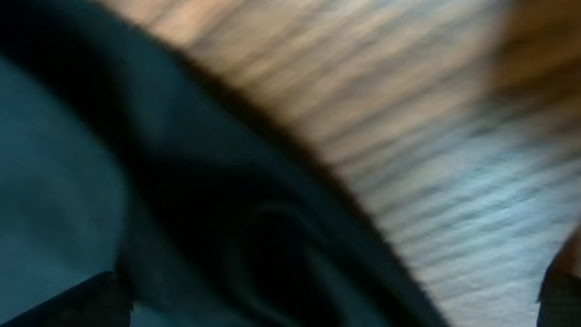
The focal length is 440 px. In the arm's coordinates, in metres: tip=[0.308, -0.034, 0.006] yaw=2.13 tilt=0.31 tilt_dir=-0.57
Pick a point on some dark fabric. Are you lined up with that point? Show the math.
Dark fabric: pixel (108, 164)
Spot straight below the gripper: (348, 257)
Offset right in the image ~ -0.061 m
Offset up in the image ~ 0.015 m
Image right, in the arm's axes = (cos(yaw), sin(yaw)) = (cos(2.13), sin(2.13)) = (-0.531, 0.848)
Image up, in the arm's axes = (-sin(yaw), cos(yaw)) = (-0.848, -0.531)
Move = offset right * image right + offset up * image up = -0.061 * (-0.531, 0.848) + 0.015 * (-0.848, -0.531) = (0.020, -0.060) m
Goal = tip + move = (0.308, -0.034) + (0.020, -0.060) = (0.328, -0.094) m
Length of the move = sqrt(0.020**2 + (-0.060)**2) = 0.063 m
Lined up (within 0.02 m)? 0.063 >= 0.02, so no
